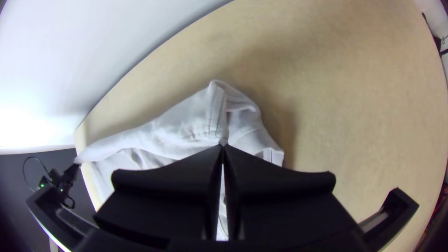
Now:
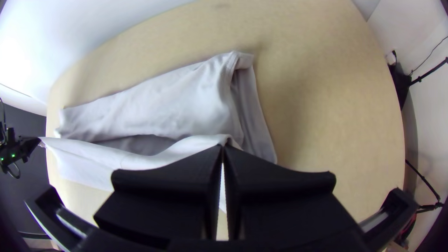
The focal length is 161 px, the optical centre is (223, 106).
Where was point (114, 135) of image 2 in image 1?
hidden
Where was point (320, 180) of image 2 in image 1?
on the gripper
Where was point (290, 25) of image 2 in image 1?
[339, 66]
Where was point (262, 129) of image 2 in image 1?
hidden
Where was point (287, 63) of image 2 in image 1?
[334, 148]
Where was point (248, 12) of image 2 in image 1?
[261, 44]
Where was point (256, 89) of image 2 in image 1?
hidden
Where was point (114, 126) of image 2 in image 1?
hidden
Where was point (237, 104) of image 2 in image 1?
hidden
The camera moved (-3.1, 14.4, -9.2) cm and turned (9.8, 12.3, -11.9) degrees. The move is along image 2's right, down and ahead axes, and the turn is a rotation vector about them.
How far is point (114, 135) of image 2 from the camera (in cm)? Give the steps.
In image 1: hidden, so can't triangulate
Depth by eye ~ 23.8 cm
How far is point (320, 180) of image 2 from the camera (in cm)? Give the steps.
In image 1: it moves with the camera, so can't triangulate
Depth by eye ~ 3.7 cm
